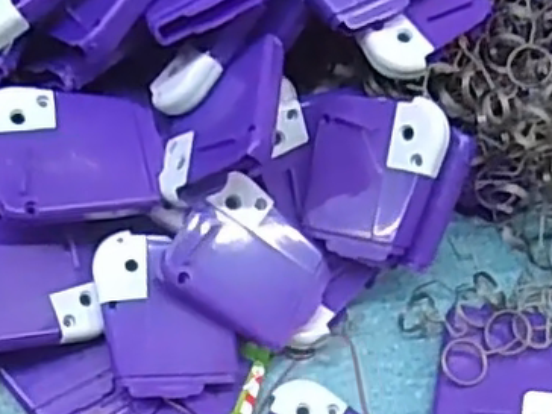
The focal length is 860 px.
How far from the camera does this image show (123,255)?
0.33 metres

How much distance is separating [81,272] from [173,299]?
0.123ft

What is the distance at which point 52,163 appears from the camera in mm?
318

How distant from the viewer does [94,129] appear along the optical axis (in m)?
0.33

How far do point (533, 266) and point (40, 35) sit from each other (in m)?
0.22

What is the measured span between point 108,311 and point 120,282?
1.2 centimetres

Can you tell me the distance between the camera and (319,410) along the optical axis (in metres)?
0.33

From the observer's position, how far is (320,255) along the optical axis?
1.115 feet

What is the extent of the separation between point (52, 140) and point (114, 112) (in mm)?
26

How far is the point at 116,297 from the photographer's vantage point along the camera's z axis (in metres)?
0.33

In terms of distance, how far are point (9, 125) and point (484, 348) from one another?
199 millimetres

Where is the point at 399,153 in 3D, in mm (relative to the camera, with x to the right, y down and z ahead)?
(47, -20, 325)

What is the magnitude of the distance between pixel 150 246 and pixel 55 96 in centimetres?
6.6

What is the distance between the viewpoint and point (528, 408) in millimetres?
325

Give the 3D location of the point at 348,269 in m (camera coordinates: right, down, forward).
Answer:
(0.029, 0.025, 0.348)

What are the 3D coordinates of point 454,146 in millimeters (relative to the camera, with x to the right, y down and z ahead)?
(68, -23, 329)

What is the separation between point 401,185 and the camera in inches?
12.81

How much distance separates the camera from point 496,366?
334 millimetres
